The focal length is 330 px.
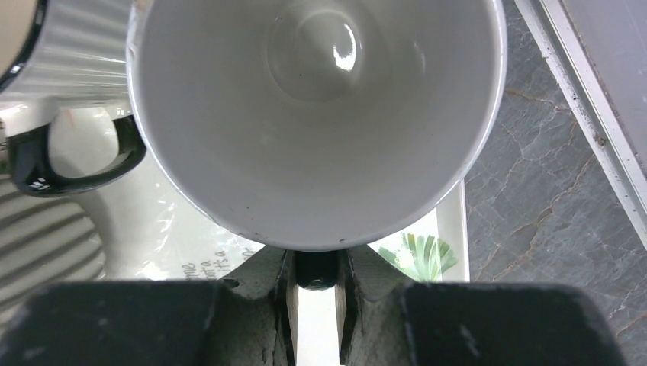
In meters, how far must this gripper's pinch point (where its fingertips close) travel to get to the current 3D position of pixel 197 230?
0.092

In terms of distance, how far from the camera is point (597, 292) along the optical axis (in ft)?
0.688

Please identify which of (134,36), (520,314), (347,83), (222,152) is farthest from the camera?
(347,83)

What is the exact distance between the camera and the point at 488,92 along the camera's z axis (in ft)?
0.276

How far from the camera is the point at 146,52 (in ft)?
0.264

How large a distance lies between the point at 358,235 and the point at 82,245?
162 millimetres

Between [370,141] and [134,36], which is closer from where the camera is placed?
[134,36]

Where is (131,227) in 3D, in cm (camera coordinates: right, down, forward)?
(-11.8, 2.7, 20.4)

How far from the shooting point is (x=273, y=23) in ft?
0.417

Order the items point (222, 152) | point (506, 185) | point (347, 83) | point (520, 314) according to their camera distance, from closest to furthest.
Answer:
point (520, 314)
point (222, 152)
point (347, 83)
point (506, 185)

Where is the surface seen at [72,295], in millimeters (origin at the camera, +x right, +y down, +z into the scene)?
(-26, 11, 34)

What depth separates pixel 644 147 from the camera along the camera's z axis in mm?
185

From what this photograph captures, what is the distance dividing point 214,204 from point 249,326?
0.044m

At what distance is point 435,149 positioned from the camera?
0.094 metres

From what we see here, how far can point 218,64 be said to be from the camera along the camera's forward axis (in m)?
0.107

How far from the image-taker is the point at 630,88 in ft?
0.580

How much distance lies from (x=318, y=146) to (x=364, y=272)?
52mm

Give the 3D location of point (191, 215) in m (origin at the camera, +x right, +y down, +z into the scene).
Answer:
(-0.079, 0.019, 0.200)

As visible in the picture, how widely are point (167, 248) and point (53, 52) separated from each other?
0.461 ft

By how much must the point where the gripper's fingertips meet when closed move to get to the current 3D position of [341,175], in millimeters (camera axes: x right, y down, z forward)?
(8, -19, -44)

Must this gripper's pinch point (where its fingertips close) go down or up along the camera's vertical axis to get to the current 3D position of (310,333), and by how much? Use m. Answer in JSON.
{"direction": "down", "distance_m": 0.083}

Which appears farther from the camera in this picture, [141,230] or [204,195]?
[141,230]

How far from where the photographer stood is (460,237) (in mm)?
184

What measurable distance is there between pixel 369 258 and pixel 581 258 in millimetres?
187

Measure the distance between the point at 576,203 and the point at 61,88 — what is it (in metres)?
0.256

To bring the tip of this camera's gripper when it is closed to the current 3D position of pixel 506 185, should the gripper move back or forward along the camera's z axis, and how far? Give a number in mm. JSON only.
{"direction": "forward", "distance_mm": 45}

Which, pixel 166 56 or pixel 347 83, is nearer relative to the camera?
pixel 166 56
